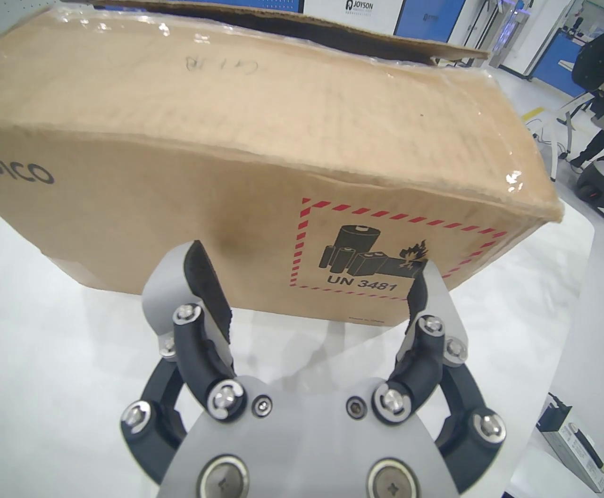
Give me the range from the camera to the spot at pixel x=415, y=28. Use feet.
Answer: 8.6 ft
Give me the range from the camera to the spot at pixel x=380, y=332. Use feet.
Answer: 0.8 ft
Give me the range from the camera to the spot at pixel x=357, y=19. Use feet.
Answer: 7.0 ft
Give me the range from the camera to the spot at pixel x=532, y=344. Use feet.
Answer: 0.8 ft
